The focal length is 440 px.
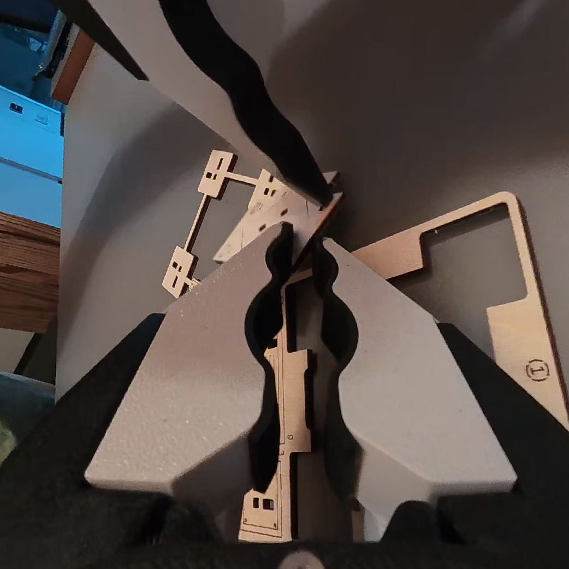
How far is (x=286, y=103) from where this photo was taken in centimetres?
21.1

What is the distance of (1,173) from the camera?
392.9 centimetres

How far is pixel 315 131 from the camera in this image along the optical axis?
187 millimetres

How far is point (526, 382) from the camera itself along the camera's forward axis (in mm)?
98

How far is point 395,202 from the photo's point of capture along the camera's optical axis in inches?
5.64

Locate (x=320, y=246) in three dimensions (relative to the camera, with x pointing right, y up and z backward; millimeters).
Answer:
(10, 11, -122)

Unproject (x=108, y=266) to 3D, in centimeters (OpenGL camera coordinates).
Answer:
(-13.7, 1.5, -35.2)

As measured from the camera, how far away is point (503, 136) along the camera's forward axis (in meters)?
0.119

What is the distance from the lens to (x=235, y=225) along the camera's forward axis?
0.719ft

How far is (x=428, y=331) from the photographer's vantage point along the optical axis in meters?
0.090

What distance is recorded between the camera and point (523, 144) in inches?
4.49
